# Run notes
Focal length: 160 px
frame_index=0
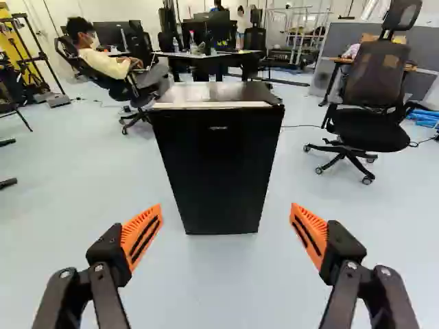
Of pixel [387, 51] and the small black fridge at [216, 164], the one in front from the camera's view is the small black fridge at [216, 164].
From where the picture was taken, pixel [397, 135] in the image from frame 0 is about 114.3 cm away.
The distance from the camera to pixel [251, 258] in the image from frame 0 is 93.4 cm.
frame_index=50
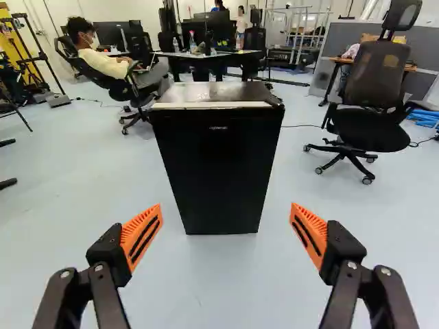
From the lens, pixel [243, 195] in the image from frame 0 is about 81.5 cm away.
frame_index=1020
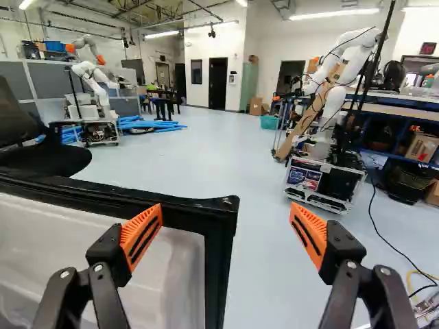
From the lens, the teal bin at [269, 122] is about 452.7 cm away.
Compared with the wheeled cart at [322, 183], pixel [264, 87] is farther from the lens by 595.1 cm.
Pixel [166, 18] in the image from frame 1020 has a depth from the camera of 676.5 cm.
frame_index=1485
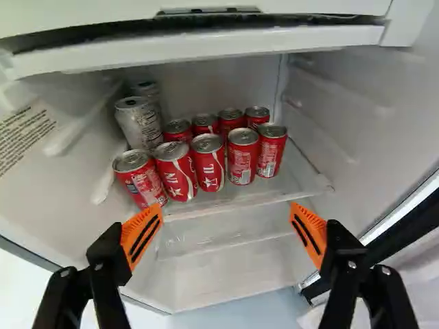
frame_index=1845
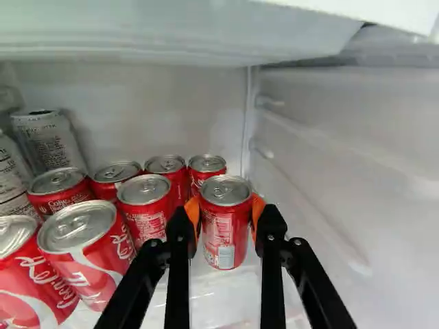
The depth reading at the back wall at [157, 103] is 29.1 cm.
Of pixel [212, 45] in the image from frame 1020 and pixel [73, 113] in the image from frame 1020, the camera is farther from pixel [212, 45] in the image from frame 1020.
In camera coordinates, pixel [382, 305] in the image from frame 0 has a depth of 8.8 cm.
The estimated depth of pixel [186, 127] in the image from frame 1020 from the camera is 413.7 cm.
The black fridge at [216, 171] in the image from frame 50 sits 71.3 cm from the camera.
